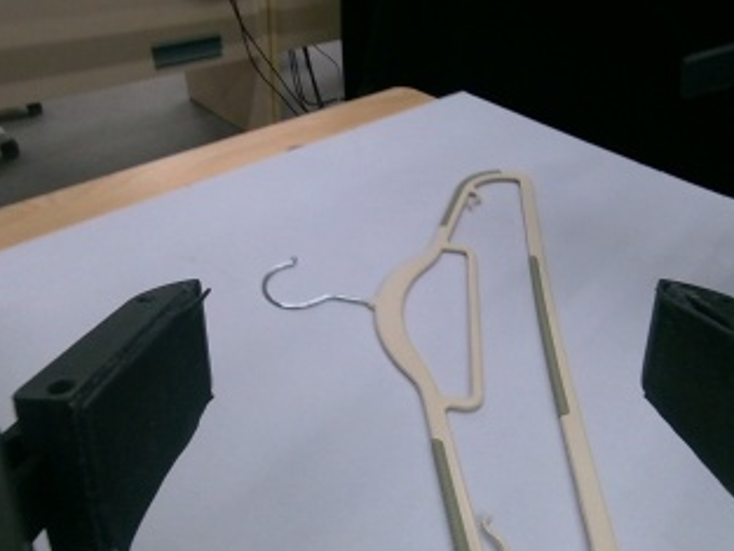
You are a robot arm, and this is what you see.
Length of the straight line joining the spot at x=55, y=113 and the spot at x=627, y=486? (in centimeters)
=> 221.1 cm
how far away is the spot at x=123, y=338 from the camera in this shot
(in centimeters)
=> 7.3 cm
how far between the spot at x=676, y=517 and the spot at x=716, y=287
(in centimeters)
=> 21.1 cm
